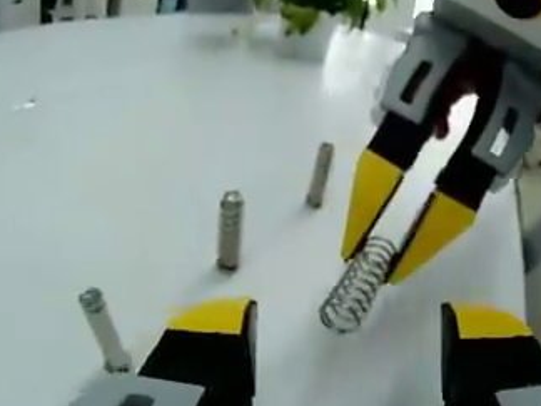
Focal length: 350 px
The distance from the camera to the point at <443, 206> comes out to 13.8 centimeters.
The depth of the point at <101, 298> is 13.3 centimeters.
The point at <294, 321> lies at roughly 20.7 centimeters from the camera.
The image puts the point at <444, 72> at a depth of 14.6 centimeters.
